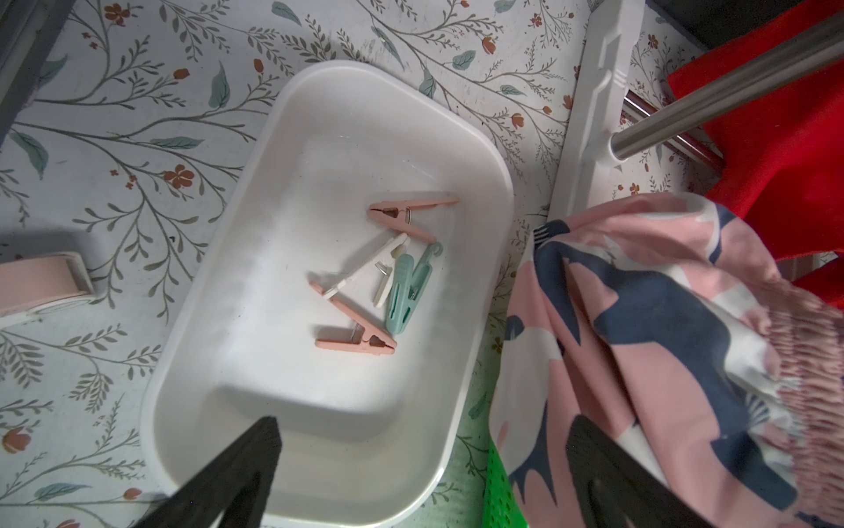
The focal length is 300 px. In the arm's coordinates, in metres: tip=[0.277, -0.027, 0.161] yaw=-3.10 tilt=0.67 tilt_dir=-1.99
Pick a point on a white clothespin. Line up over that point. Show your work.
White clothespin: at (382, 259)
Going straight down, the gripper lands at: (360, 356)
Error right in the image ≈ 0.014 m
Error up in the image ≈ 0.068 m
Image right, in the arm's axes = (cos(yaw), sin(yaw)) = (cos(-3.10), sin(-3.10)) = (-0.999, -0.042)
Image up, in the arm's axes = (-sin(yaw), cos(yaw)) = (0.042, -0.999)
Move = error right × image right + error up × image up = 0.014 × (-0.999, -0.042) + 0.068 × (0.042, -0.999) = (-0.011, -0.069) m
New position = tip + move = (0.277, -0.027) + (-0.011, -0.069) = (0.266, -0.096) m
Distance to move = √((-0.011)² + (-0.069)²) = 0.070 m
Already lined up (within 0.02 m)? 0.070 ≥ 0.02, so no
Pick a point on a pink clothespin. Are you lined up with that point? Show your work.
Pink clothespin: at (391, 213)
Going straight down, the gripper lands at: (360, 356)
Error right in the image ≈ 0.021 m
Error up in the image ≈ 0.104 m
Image right, in the arm's axes = (cos(yaw), sin(yaw)) = (cos(-3.10), sin(-3.10)) = (-0.999, -0.042)
Image up, in the arm's axes = (-sin(yaw), cos(yaw)) = (0.042, -0.999)
Move = error right × image right + error up × image up = 0.021 × (-0.999, -0.042) + 0.104 × (0.042, -0.999) = (-0.017, -0.105) m
New position = tip + move = (0.277, -0.027) + (-0.017, -0.105) = (0.260, -0.132) m
Distance to move = √((-0.017)² + (-0.105)²) = 0.106 m
Lined up (within 0.02 m)? 0.106 ≥ 0.02, so no
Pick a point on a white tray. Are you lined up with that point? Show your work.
White tray: at (358, 144)
Going straight down, the gripper lands at: (360, 356)
Error right in the image ≈ -0.007 m
Error up in the image ≈ 0.155 m
Image right, in the arm's axes = (cos(yaw), sin(yaw)) = (cos(-3.10), sin(-3.10)) = (-0.999, -0.042)
Image up, in the arm's axes = (-sin(yaw), cos(yaw)) = (0.042, -0.999)
Move = error right × image right + error up × image up = -0.007 × (-0.999, -0.042) + 0.155 × (0.042, -0.999) = (0.014, -0.155) m
New position = tip + move = (0.277, -0.027) + (0.014, -0.155) = (0.291, -0.182) m
Distance to move = √(0.014² + (-0.155)²) = 0.156 m
Lined up (within 0.02 m)? 0.156 ≥ 0.02, so no
